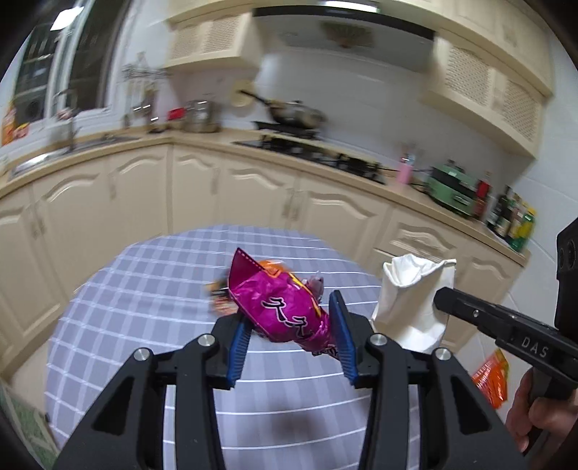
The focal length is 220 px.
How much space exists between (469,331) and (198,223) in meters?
1.723

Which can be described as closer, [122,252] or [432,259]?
[122,252]

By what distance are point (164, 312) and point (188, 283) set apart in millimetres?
65

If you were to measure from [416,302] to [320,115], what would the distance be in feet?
3.849

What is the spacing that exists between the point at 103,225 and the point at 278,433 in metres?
1.198

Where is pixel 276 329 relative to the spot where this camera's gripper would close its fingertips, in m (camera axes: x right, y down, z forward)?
(-0.006, 0.003, -0.039)

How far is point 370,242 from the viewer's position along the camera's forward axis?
0.920 m

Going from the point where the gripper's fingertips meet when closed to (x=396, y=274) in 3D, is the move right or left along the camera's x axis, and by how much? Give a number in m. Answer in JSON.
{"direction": "right", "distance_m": 0.078}

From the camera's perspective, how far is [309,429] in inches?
6.37

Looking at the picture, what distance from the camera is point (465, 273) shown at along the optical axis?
793 mm

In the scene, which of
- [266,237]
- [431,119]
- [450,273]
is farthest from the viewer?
[431,119]

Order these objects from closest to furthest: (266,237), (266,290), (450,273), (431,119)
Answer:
1. (266,290)
2. (450,273)
3. (266,237)
4. (431,119)

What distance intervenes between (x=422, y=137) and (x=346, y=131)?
19.54 inches

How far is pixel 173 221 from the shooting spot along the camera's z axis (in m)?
1.326

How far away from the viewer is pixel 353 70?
1.062m

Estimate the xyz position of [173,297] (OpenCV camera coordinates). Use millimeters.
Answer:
(-165, 77, 275)

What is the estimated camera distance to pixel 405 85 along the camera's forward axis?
3.230ft

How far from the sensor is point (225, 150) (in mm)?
987

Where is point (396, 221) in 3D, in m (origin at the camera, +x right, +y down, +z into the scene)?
(0.434, -0.084, 0.842)

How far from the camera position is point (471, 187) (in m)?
0.738

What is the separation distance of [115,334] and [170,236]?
237 mm

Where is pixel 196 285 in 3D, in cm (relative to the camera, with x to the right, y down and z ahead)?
(-14.0, 6.4, 30.5)

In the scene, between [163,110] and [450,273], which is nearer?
[450,273]

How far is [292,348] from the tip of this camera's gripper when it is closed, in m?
0.153

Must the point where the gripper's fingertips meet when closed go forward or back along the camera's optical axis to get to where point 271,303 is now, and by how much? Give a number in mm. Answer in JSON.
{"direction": "back", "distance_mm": 36}

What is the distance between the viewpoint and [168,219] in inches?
51.95

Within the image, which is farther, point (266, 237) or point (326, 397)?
point (266, 237)
